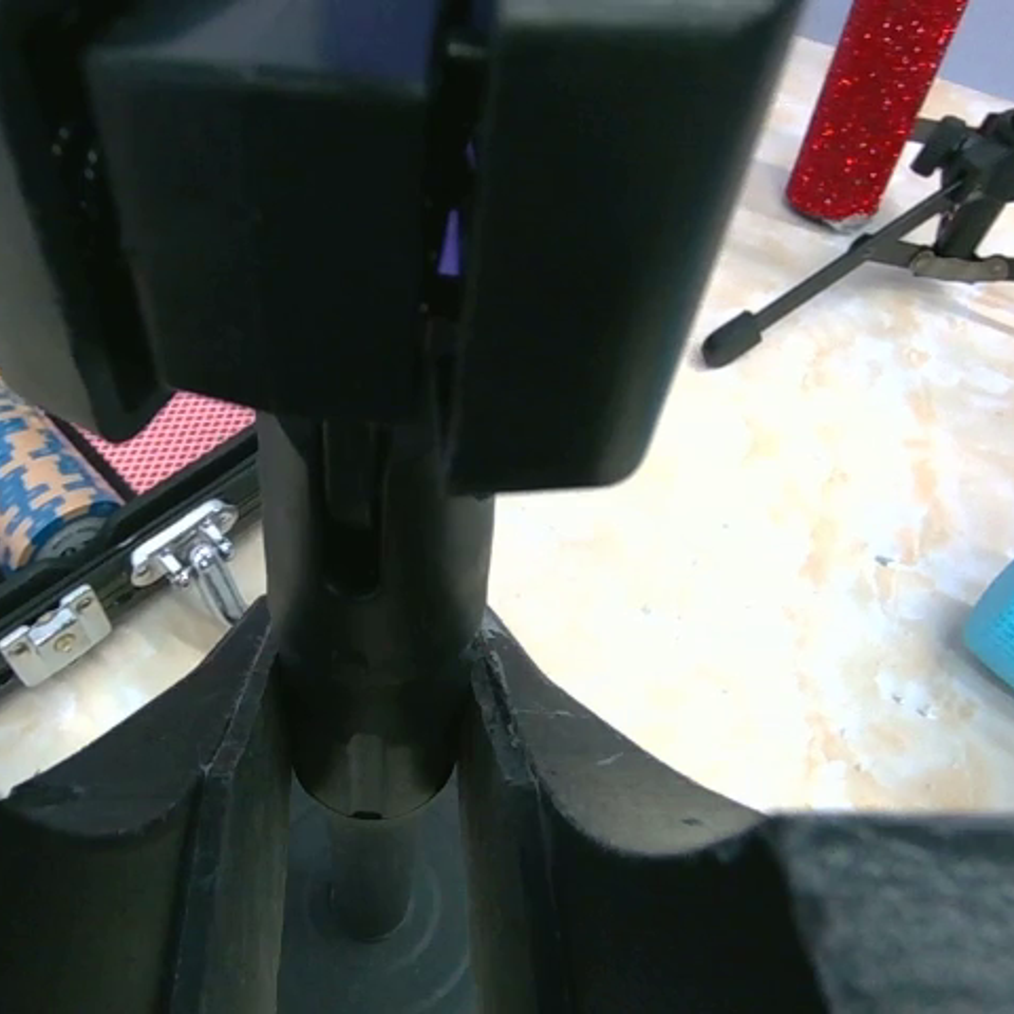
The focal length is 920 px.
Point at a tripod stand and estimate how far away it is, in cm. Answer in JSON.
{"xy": [1006, 163], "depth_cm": 31.8}
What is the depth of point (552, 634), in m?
0.28
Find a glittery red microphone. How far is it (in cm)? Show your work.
Pixel: (869, 89)
Endpoints: (826, 82), (913, 120)
Span in the image = √((913 − 826)² + (120 − 82)²) = 95 px
True span ≈ 3.7 cm
Depth = focal length × true span / span in the image = 920 × 3.7 / 95 = 35.8 cm
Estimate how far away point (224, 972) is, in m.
0.07
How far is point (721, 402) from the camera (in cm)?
33.8
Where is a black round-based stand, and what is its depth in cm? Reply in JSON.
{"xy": [398, 972], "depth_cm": 20.6}
